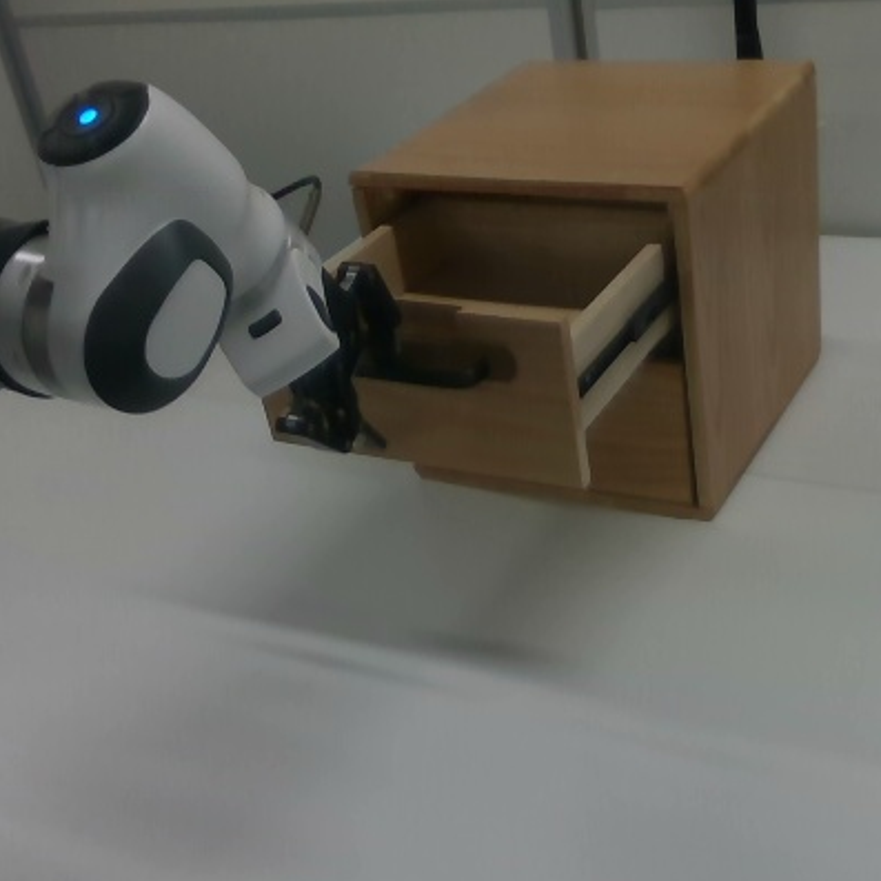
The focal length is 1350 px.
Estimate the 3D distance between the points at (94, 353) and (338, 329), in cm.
20.8
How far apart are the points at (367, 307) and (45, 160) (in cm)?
30.8
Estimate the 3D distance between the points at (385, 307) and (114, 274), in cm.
28.6
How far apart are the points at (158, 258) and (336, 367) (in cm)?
21.3
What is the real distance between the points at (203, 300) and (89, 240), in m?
0.069
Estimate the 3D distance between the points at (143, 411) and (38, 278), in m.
0.092
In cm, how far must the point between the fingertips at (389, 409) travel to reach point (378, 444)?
3.4
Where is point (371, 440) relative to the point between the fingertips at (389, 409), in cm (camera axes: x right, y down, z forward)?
-1.0, 2.6, -2.6
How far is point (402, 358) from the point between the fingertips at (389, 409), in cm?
4.1
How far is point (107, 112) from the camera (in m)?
0.740
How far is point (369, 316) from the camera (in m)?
1.018
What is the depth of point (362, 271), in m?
0.974
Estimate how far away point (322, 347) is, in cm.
83.5
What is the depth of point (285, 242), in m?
0.841
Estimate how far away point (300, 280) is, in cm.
83.9
